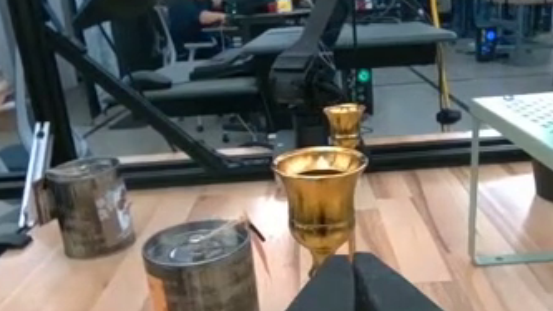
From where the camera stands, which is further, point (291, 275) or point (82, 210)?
point (82, 210)

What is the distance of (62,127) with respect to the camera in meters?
0.76

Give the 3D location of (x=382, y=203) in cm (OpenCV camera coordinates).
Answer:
(12.8, 5.8, 64.3)

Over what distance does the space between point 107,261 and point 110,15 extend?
10.17 inches

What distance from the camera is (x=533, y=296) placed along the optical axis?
1.388 ft

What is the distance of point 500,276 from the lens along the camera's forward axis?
0.46 meters

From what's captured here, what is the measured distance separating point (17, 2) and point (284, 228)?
44.7cm

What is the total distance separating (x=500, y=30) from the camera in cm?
517.5

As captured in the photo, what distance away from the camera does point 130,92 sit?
0.77 metres

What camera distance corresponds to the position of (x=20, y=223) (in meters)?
0.67

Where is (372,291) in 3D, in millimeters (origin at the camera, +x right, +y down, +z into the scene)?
(15, 22, 84)

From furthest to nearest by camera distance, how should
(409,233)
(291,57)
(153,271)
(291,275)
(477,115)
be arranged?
1. (291,57)
2. (409,233)
3. (291,275)
4. (477,115)
5. (153,271)

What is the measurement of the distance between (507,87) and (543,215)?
399.1 centimetres

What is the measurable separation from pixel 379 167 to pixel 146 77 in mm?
714

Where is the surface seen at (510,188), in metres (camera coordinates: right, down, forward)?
(0.289, 0.041, 0.652)

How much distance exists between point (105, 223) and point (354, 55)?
704mm

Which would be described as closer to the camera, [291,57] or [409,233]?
[409,233]

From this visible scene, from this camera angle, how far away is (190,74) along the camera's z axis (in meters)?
1.32

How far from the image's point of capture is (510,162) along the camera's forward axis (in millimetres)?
740

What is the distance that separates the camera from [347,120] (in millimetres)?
683

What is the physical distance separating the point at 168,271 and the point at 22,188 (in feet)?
1.79

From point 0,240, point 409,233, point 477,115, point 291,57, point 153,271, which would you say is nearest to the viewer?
point 153,271

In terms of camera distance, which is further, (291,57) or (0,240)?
(291,57)
